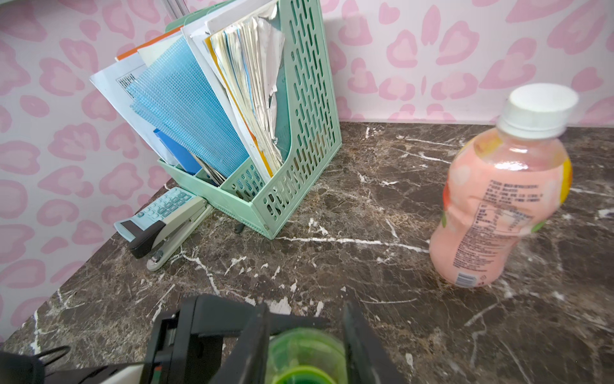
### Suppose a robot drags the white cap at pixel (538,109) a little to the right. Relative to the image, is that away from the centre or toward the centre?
away from the centre

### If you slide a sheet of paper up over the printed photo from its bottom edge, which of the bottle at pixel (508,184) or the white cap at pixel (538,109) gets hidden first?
the bottle

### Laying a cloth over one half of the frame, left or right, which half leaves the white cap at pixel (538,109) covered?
right

